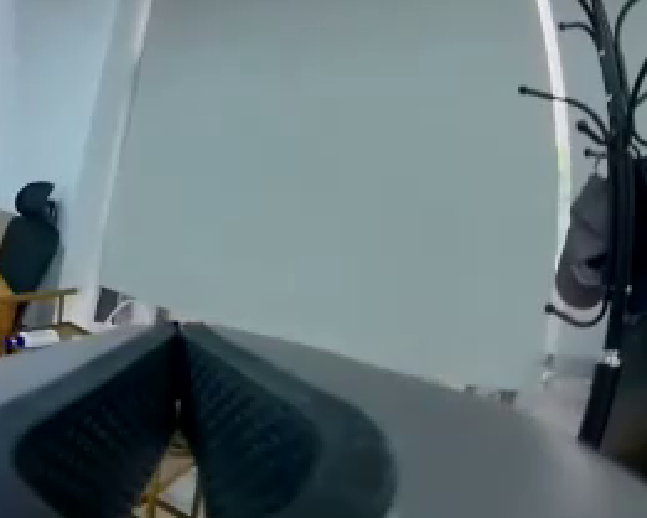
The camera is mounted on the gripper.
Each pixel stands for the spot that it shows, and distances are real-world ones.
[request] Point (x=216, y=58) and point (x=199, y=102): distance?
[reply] 8.8 inches
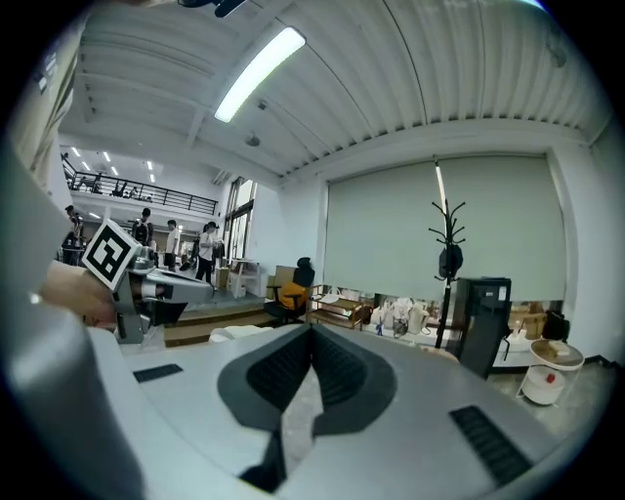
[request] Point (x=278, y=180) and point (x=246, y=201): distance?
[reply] 112.3 inches
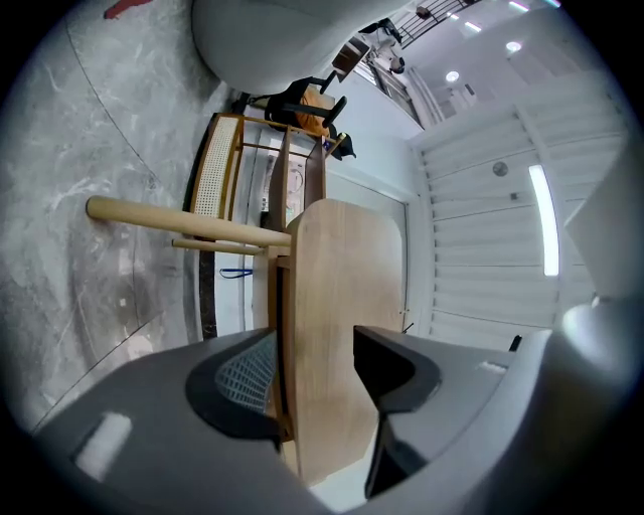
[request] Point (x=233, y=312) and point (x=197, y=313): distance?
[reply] 9.8 inches
